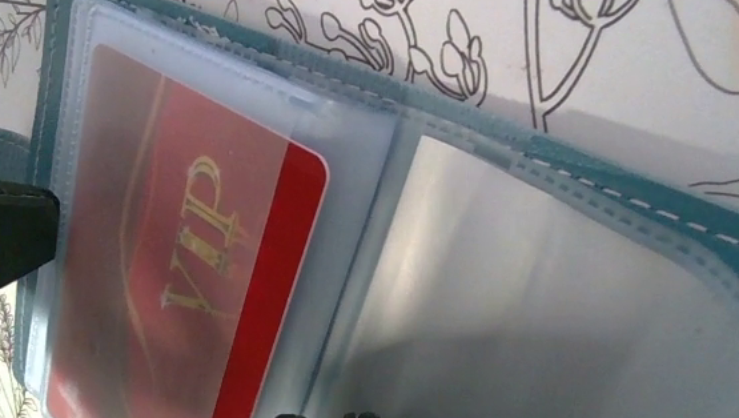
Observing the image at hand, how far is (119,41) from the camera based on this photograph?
98 mm

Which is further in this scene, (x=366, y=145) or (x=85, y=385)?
(x=85, y=385)

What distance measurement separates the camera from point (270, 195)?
3.30 inches

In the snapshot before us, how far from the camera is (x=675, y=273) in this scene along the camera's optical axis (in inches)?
2.75

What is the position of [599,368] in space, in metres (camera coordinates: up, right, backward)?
(-0.020, 0.029, -0.074)

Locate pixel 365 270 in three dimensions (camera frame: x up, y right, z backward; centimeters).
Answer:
(-1.0, -0.1, -8.8)

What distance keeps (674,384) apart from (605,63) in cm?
4.0

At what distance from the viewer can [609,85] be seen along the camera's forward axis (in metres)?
0.073

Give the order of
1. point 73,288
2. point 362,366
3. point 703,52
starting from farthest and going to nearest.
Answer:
1. point 73,288
2. point 362,366
3. point 703,52

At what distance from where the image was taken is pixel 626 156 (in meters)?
0.073

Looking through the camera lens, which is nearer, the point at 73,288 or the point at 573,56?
the point at 573,56

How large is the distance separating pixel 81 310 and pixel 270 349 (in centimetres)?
5.0

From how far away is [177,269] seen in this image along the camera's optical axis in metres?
0.095

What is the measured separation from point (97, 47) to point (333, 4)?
0.148 ft

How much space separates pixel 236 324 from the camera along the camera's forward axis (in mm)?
90

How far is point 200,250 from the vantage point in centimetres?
9.2

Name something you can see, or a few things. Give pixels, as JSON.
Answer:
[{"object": "frosted clear plastic sleeves", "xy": [555, 317]}]
